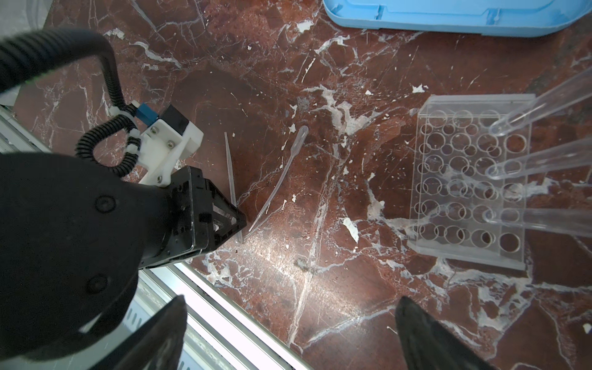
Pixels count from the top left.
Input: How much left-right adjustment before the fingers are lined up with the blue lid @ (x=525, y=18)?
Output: right 0.227 meters
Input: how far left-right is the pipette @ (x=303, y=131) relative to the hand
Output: right 0.021 meters
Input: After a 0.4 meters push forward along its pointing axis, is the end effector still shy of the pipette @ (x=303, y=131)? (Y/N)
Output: N
